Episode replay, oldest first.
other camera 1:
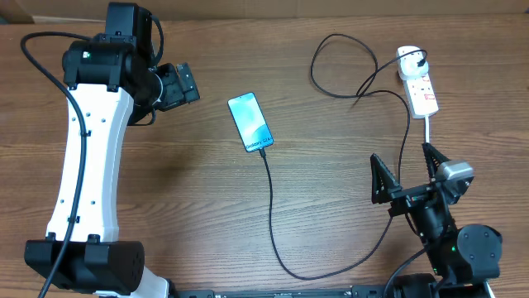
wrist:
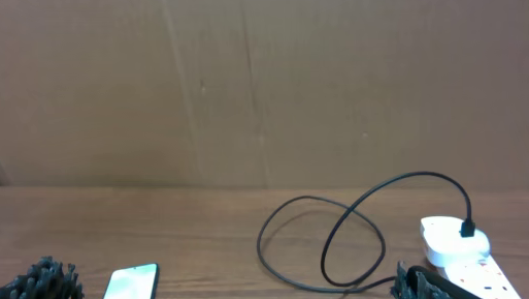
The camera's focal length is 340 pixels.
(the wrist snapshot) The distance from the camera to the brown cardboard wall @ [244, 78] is 615 mm.
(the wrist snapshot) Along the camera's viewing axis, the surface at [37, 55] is 701 mm out.
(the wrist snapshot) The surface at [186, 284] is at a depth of 479 mm.
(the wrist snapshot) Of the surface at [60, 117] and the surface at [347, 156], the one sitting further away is the surface at [60, 117].
